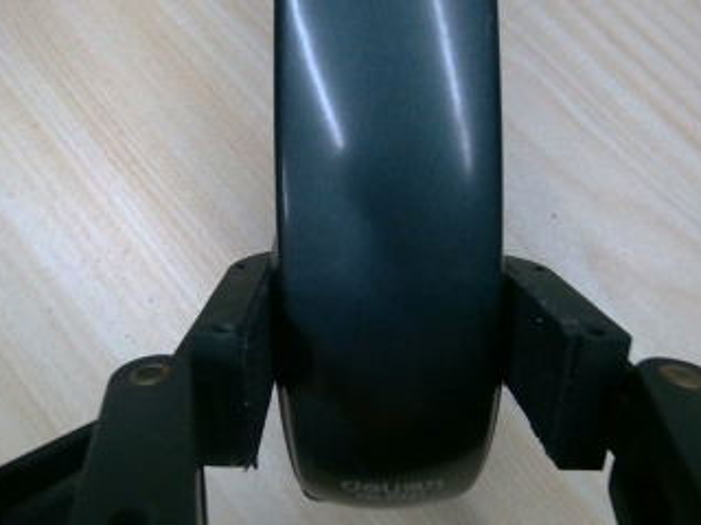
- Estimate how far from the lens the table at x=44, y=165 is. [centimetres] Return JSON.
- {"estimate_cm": 15.4}
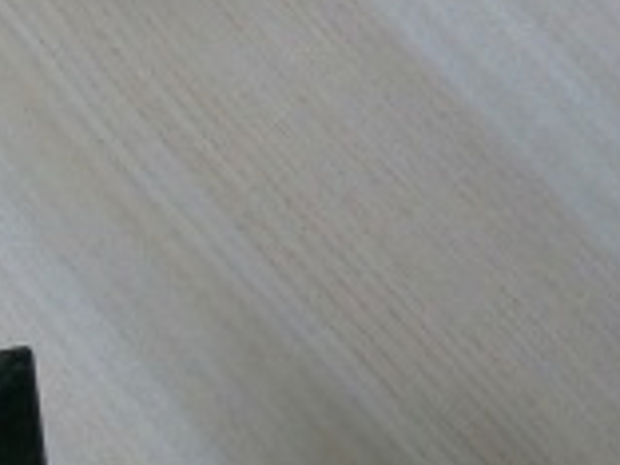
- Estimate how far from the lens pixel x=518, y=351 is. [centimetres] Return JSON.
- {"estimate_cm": 14.4}
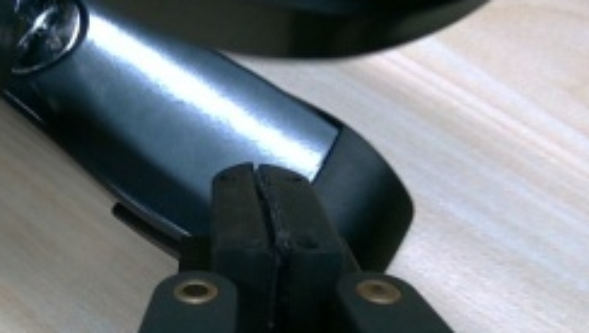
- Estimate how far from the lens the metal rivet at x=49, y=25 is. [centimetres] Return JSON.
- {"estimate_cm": 12.9}
